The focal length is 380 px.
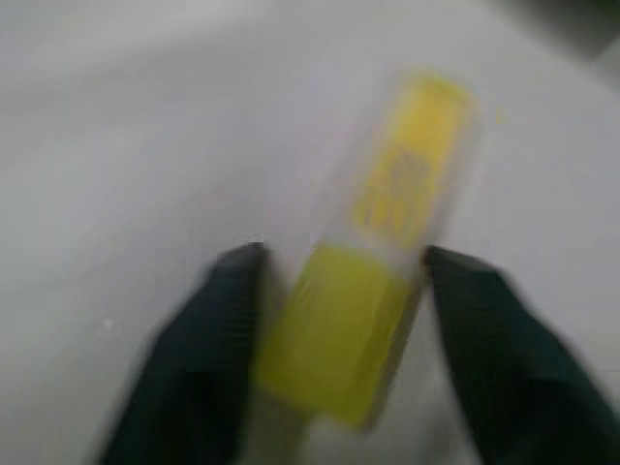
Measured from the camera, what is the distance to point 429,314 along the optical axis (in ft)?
0.333

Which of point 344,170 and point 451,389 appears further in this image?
point 344,170

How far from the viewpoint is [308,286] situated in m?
0.094

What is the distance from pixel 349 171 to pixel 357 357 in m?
0.053

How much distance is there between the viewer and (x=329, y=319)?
9.0 centimetres

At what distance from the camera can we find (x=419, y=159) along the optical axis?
11.4 cm

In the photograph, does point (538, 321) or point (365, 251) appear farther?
point (365, 251)

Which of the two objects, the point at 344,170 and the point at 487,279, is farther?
the point at 344,170

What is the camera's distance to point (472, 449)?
0.250 ft

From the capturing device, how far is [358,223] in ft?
0.337

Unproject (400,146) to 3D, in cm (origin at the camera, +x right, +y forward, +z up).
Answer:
(2.9, 11.6, 2.6)

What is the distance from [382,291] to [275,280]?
2.7 centimetres

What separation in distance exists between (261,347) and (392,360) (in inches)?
1.30

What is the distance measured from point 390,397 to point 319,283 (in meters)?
0.032

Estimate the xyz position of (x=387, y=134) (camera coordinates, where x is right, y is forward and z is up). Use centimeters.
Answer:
(2.6, 11.8, 3.0)

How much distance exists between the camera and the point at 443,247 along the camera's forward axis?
10.5cm

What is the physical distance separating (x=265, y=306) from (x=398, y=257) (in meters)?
0.037

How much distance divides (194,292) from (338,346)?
0.115 feet

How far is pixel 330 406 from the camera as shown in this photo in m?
0.085

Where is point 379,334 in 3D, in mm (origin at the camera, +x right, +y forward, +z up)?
(17, 89, -24)

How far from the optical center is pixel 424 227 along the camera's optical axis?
4.18 inches
